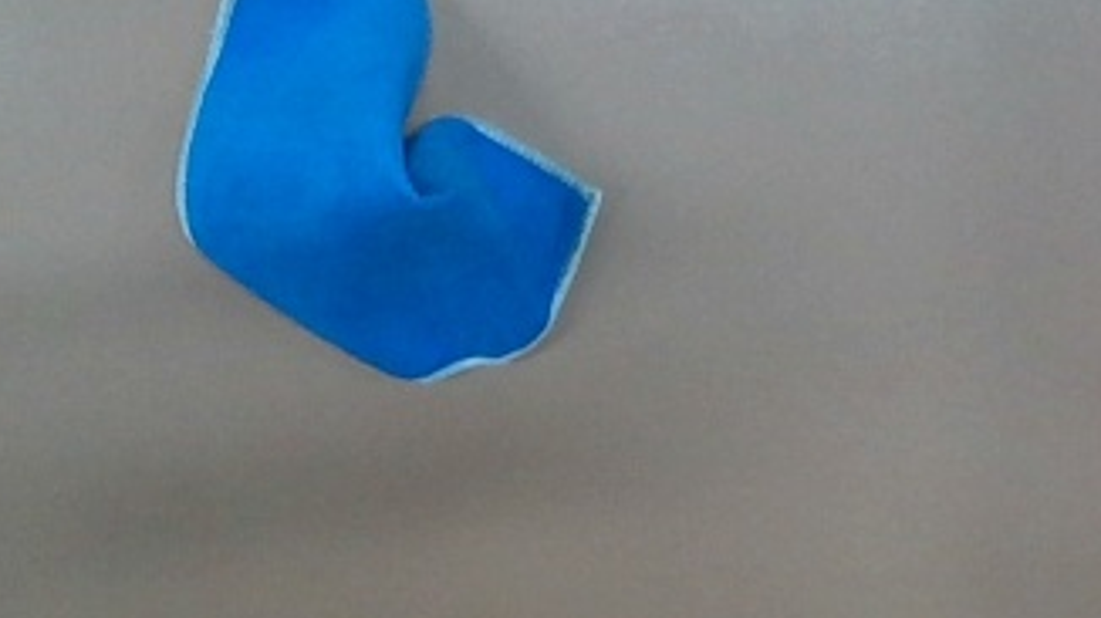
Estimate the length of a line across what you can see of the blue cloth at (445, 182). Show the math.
True span: about 18.3 cm
Endpoints: (198, 106), (588, 227)
Span in pixels = sqrt((588 - 198)^2 + (227 - 106)^2) = 408 px
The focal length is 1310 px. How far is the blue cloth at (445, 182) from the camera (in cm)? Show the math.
Depth = focal length * true span / span in pixels = 1310 * 18.3 / 408 = 58.8 cm
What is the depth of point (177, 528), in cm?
63.8
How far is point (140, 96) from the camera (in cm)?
59.4
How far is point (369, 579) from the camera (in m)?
0.639
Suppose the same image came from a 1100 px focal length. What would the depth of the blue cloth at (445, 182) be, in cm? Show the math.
Depth = focal length * true span / span in pixels = 1100 * 18.3 / 408 = 49.3 cm
